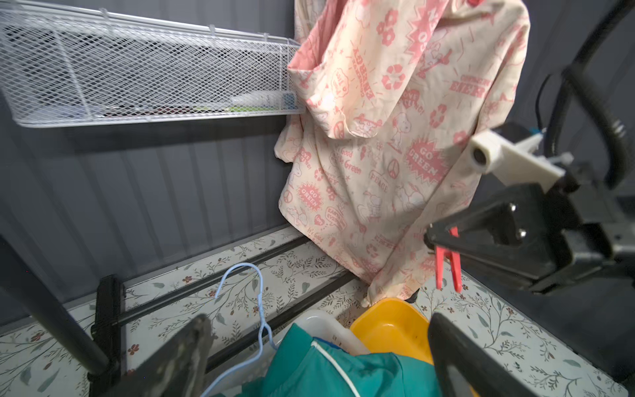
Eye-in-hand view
The camera sees the spot at (231,165) at a depth of 54.6 centimeters.
The distance from the spot at (107,344) to the spot at (231,165) is 37.5 centimeters.
Between the spot at (388,23) and the spot at (162,148), the one that comes first in depth is the spot at (388,23).
From the viewpoint of this photo, the spot at (107,344) is 36.4 centimeters away.
The spot at (369,268) lies at roughly 46.3 centimeters from the camera.
From where the picture was taken, the spot at (401,62) is about 28.3 centimeters away.
